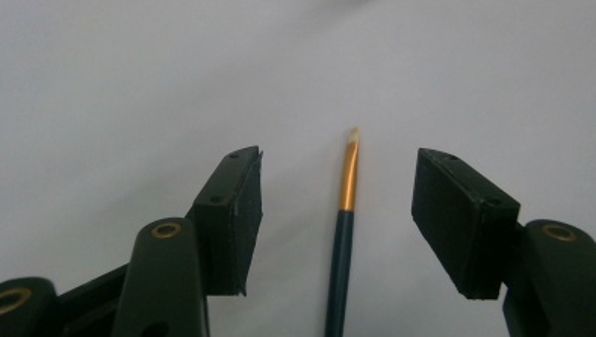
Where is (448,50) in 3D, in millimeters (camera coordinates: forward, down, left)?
(189, -69, -88)

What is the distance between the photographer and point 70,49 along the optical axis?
18.3 cm

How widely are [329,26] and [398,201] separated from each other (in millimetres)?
111

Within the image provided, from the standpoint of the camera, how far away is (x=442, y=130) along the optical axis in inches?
6.66

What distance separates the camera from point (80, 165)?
0.158m

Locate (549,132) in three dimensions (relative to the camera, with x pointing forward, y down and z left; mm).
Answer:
(171, -19, -135)

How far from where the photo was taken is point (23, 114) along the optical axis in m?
0.167

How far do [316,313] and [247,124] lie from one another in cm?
9.5

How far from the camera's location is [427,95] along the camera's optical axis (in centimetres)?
17.7

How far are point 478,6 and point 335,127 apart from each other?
0.129 m

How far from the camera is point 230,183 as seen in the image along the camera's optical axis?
0.270ft

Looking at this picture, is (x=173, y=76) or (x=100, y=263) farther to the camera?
(x=173, y=76)

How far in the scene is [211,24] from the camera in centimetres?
19.1

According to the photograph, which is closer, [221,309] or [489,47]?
[221,309]

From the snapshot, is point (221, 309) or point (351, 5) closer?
point (221, 309)

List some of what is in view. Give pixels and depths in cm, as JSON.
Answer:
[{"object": "brush", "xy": [341, 245], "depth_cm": 14.1}]

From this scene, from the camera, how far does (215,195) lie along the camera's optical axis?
0.252 ft

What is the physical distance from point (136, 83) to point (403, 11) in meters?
0.160
